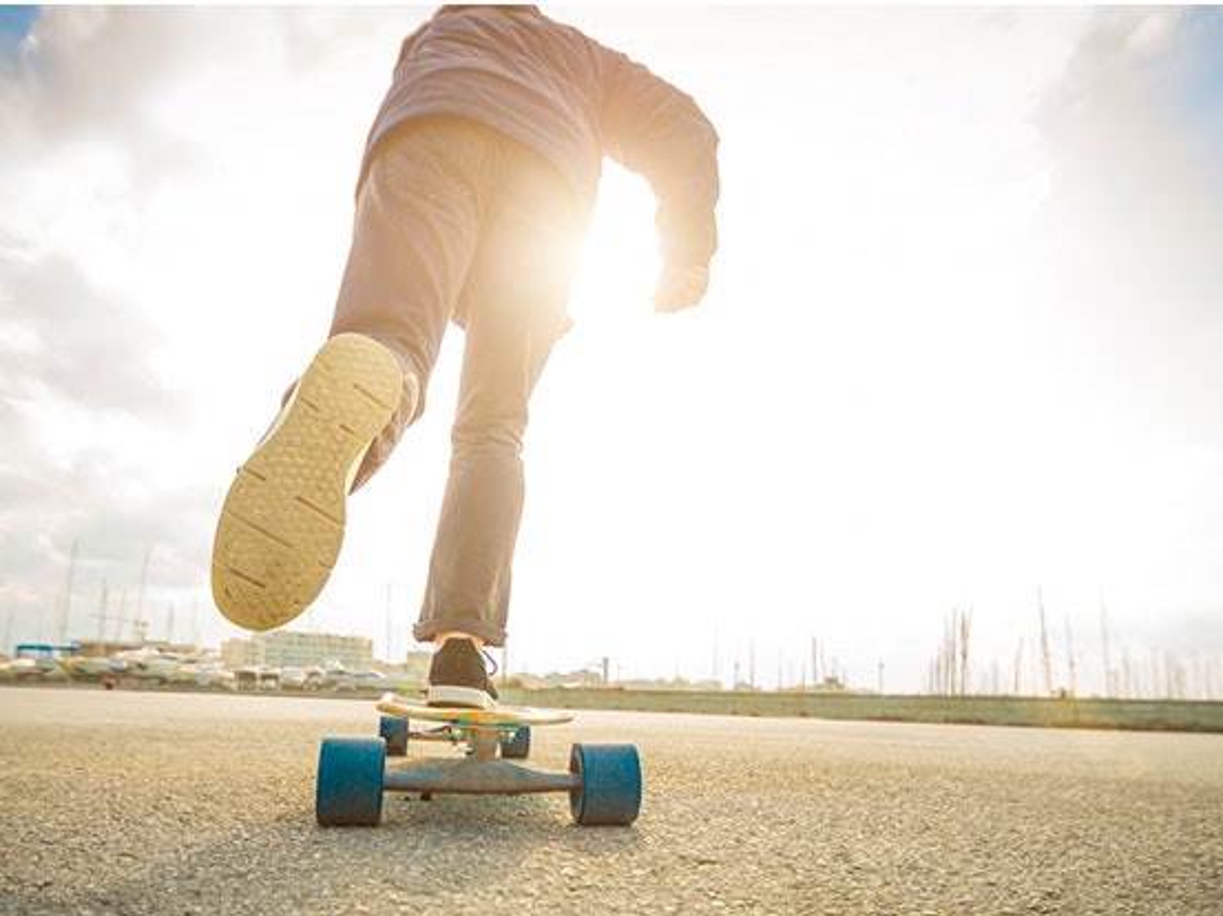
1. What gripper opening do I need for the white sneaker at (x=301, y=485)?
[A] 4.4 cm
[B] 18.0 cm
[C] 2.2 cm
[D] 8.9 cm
D
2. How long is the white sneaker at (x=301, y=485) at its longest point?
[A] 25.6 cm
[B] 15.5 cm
A
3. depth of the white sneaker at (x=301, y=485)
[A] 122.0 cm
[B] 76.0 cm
B
